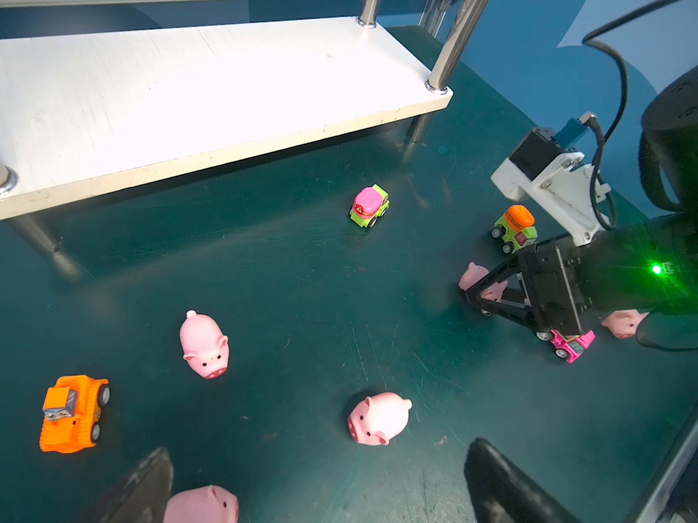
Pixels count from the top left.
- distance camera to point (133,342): 21 cm.
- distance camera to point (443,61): 39 cm.
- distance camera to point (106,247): 25 cm.
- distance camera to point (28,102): 23 cm.
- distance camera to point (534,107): 60 cm.
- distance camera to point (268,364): 23 cm.
